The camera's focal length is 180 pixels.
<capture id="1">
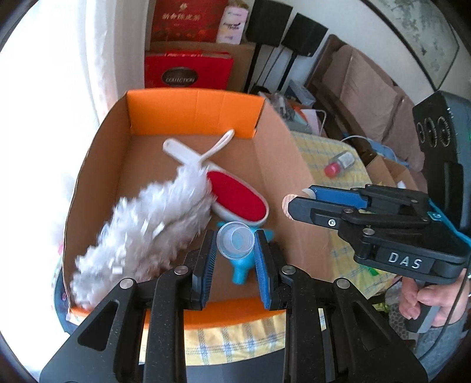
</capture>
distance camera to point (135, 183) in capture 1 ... 0.246m
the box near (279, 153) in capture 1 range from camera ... 0.262m
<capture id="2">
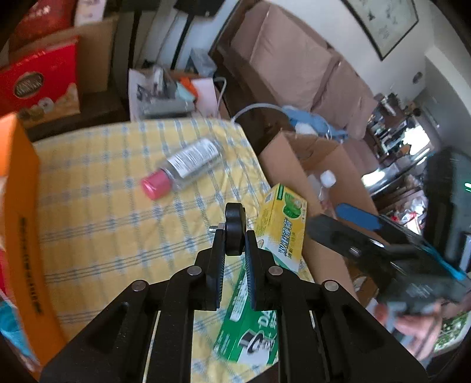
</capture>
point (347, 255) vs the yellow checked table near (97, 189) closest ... point (347, 255)
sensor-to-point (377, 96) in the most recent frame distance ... 1.680m
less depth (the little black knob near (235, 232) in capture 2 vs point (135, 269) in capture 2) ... the little black knob near (235, 232) in capture 2
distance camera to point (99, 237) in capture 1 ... 0.123m
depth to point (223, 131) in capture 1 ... 0.325m
